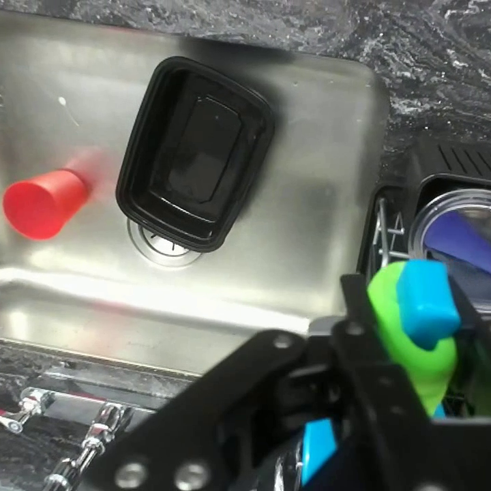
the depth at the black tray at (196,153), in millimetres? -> 656 millimetres.
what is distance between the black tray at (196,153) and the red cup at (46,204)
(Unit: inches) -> 7.6 inches.
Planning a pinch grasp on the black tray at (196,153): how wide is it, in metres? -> 0.160 metres.
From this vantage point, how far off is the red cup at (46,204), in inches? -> 24.6 inches.
